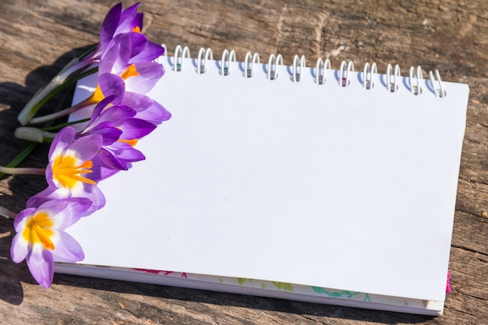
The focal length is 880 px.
Question: Check the length of the spiral notebook located at (287, 184). [centimeters]
Answer: Roughly 20.1 cm.

Question: is the purple petal located at (67, 211) over 3.2 cm wide
Answer: No.

Question: how big is the flower center located at (71, 171) lengthwise
[centimeters]
Answer: Roughly 2.2 cm.

Question: Ignore everything else; how wide is the flower center located at (71, 171), in centimeters?
Answer: Roughly 1.4 cm.

Question: Give me the depth of the purple petal located at (67, 211). [centimeters]
Answer: Roughly 42.0 cm.

